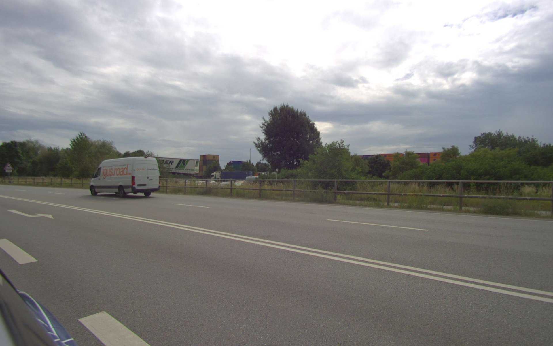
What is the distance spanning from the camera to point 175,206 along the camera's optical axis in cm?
1399

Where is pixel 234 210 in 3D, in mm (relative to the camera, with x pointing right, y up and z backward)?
(-1606, -1568, -12207)

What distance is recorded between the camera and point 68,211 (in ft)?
41.0

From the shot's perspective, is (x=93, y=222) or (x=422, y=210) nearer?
(x=93, y=222)

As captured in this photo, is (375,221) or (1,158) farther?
(1,158)

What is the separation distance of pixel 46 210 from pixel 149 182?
5449 mm

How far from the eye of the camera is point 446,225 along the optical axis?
7941 millimetres

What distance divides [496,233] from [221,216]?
798cm

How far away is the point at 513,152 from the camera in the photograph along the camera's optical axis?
33226 mm

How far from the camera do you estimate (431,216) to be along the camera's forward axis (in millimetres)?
9820

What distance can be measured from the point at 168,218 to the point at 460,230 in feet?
29.5

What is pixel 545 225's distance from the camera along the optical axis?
7752mm

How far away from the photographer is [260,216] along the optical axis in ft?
33.4

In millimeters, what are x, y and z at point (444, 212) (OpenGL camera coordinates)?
(6295, -1450, -10471)

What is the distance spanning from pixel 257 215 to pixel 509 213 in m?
8.58

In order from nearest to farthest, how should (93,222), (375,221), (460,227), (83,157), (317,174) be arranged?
1. (460,227)
2. (375,221)
3. (93,222)
4. (317,174)
5. (83,157)

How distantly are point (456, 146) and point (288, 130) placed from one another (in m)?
22.9

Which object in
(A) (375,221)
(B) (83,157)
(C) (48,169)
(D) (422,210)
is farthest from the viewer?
(C) (48,169)

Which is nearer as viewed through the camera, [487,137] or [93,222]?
[93,222]

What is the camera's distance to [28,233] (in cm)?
763

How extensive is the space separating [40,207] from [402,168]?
118 ft

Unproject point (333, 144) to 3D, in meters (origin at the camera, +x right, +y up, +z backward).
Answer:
(4.34, 1.91, -20.34)

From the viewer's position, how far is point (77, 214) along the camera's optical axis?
37.7 ft
